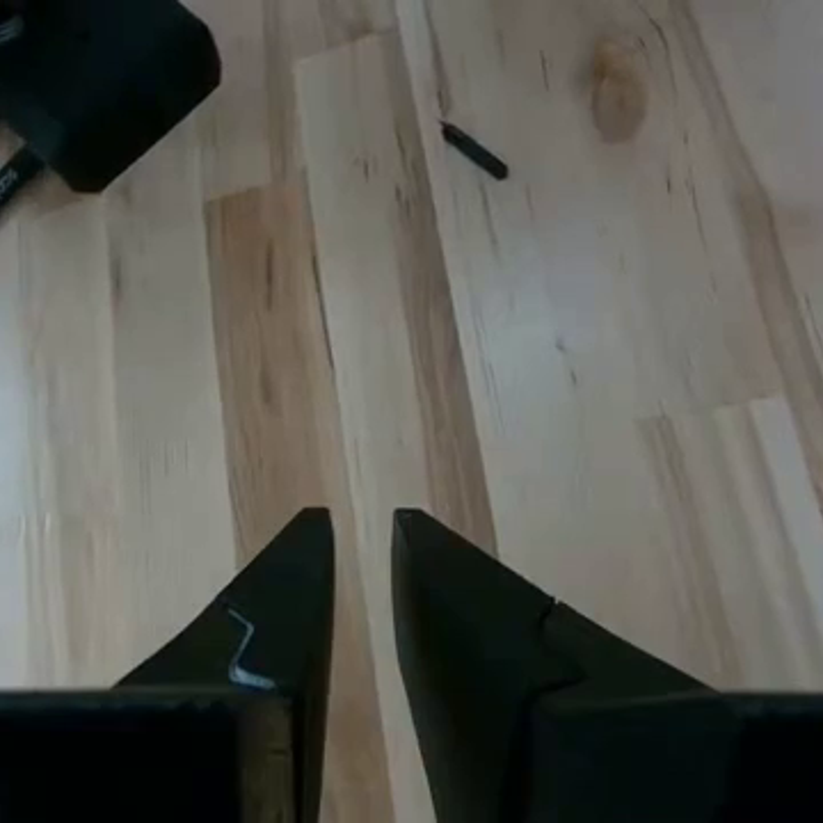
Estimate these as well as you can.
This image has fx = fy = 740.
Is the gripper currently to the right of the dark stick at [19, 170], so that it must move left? yes
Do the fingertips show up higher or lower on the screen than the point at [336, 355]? The fingertips are lower in the image.
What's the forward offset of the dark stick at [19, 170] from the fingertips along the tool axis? Counting only the direction the gripper points, the dark stick at [19, 170] is ahead of the jaw tips by 24.9 cm.
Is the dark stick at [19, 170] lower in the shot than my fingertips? No.
